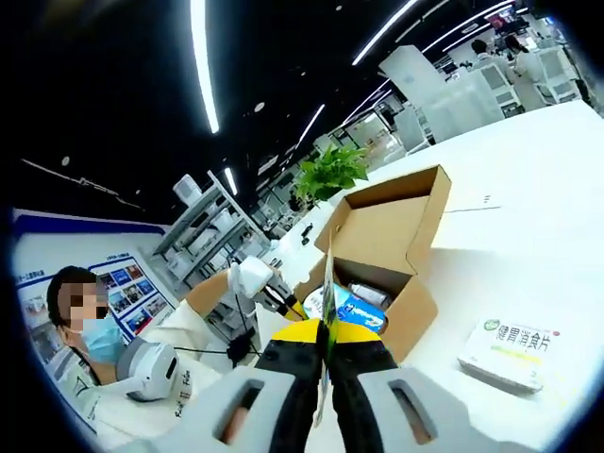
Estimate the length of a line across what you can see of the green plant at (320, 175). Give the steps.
Real span ≈ 35.1 cm
Opposite edges: (296, 188), (363, 155)
Span in the image = √((363 − 296)² + (188 − 155)²) = 75 px
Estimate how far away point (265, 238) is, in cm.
241.2
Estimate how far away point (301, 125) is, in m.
4.741
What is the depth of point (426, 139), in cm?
145.0
